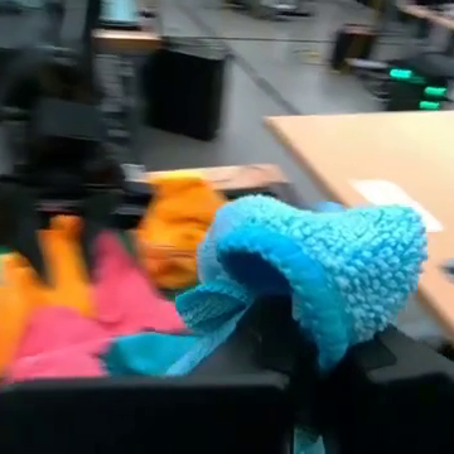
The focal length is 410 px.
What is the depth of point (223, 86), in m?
2.678
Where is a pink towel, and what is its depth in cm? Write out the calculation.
Pixel: (134, 310)
Opposite edges: (98, 320), (147, 278)
Size in pixels = √((147 − 98)² + (320 − 278)²) = 65 px
Physical size ≈ 8.5 cm
Distance = focal length × physical size ÷ size in pixels = 410 × 8.5 ÷ 65 = 53.6 cm
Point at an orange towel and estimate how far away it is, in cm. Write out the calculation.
Pixel: (187, 202)
Opposite edges: (154, 281), (194, 173)
Size in pixels = √((194 − 154)² + (281 − 173)²) = 115 px
Physical size ≈ 17.4 cm
Distance = focal length × physical size ÷ size in pixels = 410 × 17.4 ÷ 115 = 62.0 cm
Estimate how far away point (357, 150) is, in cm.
104.7
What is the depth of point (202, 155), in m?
2.562
